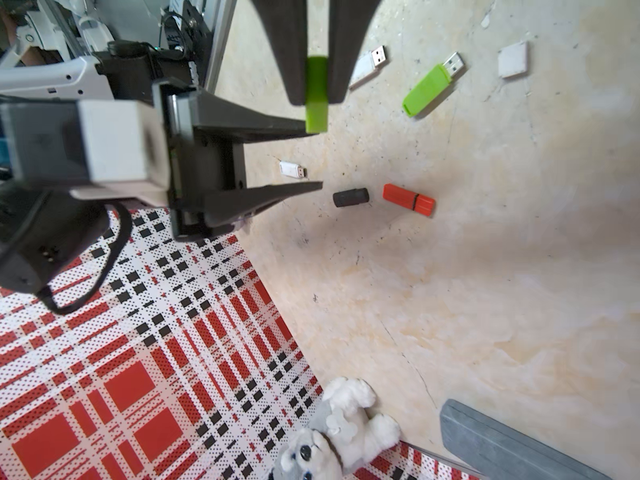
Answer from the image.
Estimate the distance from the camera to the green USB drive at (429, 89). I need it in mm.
Roughly 232 mm.
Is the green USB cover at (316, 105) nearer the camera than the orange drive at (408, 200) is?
yep
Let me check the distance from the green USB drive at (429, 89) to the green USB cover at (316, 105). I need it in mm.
Best guess: 181 mm.
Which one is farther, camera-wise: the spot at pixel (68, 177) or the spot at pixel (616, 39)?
I think the spot at pixel (616, 39).
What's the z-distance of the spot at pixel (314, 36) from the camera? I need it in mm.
Close to 299 mm.
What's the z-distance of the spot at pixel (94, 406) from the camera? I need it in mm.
Roughly 536 mm.
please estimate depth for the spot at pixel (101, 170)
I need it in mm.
Maybe 106 mm.
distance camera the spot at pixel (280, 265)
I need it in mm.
Somewhere near 581 mm.
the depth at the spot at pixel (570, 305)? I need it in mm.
229 mm, roughly.
